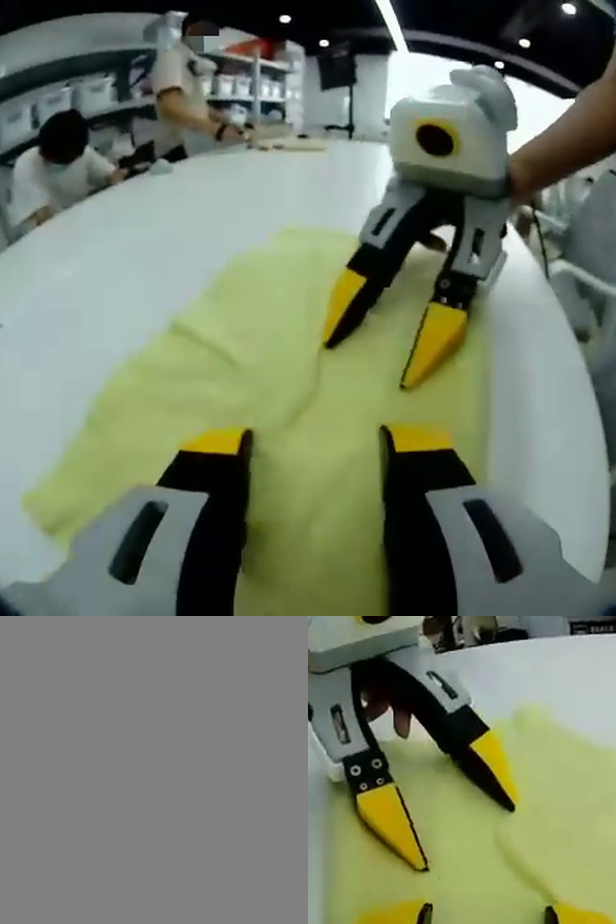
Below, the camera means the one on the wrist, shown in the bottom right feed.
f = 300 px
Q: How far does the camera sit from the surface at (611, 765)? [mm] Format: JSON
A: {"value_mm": 206}
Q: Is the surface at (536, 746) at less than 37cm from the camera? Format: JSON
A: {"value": true}
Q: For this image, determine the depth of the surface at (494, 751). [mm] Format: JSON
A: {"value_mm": 182}
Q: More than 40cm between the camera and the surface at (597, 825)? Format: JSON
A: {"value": false}
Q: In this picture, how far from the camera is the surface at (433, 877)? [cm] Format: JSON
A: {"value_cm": 14.6}
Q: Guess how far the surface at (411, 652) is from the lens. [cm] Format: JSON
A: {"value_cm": 19.2}
